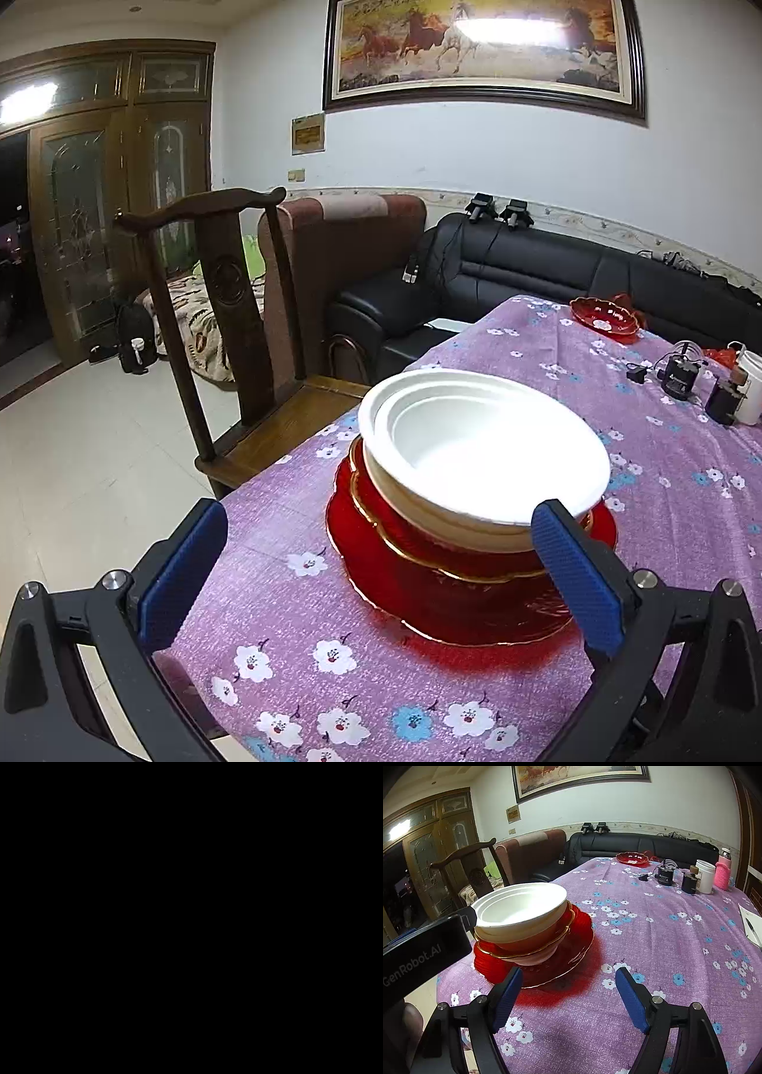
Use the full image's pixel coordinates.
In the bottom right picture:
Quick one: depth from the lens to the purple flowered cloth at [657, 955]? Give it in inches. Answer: 8.7 in
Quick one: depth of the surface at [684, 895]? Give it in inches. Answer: 14.5 in
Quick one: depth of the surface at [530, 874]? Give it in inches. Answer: 56.3 in
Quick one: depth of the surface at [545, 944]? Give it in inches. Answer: 6.6 in
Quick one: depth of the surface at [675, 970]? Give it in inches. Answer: 7.4 in
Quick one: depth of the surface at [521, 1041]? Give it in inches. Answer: 4.8 in
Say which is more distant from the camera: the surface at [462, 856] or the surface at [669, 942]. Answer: the surface at [462, 856]
